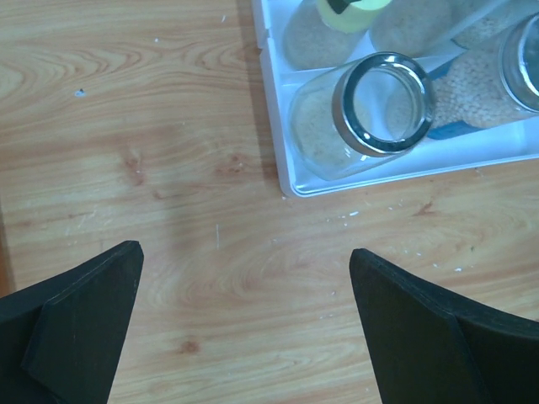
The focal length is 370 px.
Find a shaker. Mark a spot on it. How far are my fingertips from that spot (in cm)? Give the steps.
Where the fingertips would meet: at (243, 251), depth ≈ 14.9 cm
Shaker: at (349, 138), depth ≈ 24.0 cm
Ahead = object depth - fingertip depth = 24.0 - 14.9 = 9.1 cm
Right of the fingertips ≈ 7.0 cm
Down from the fingertips ≈ -6.3 cm
Total distance = sqrt(ahead^2 + right^2 + down^2) = sqrt(9.1^2 + 7.0^2 + (-6.3)^2) = 13.1 cm
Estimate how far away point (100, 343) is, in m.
0.110
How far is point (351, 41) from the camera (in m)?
0.280
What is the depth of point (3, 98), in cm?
31.1
